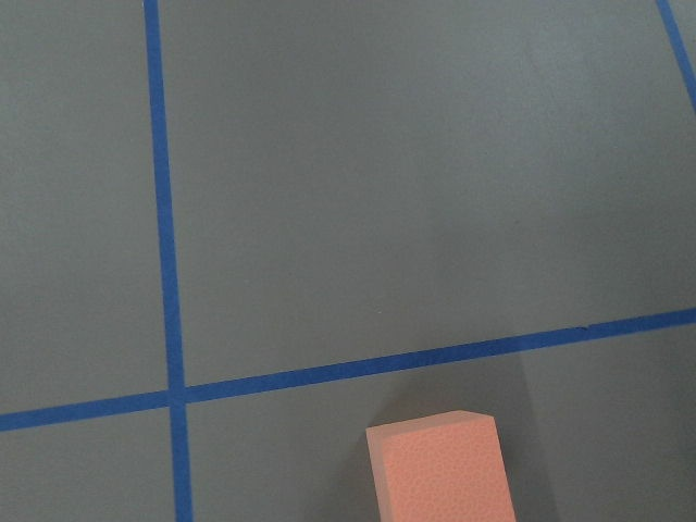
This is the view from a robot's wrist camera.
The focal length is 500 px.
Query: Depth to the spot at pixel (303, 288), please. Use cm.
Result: 33.3 cm
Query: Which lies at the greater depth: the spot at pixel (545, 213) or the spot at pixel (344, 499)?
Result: the spot at pixel (545, 213)
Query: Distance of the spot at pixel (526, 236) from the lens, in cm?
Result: 35.1 cm
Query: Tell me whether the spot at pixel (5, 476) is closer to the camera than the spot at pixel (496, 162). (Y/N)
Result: Y
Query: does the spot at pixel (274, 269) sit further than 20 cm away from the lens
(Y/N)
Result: Y
